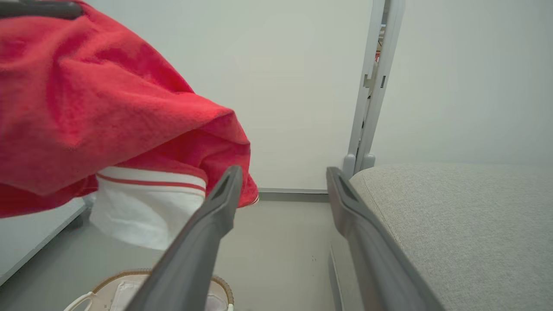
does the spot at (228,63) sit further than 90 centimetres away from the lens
No

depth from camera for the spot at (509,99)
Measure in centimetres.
Roughly 63.7 centimetres

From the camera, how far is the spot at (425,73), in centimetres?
Roughly 62.3 centimetres

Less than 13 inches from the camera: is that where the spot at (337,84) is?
No

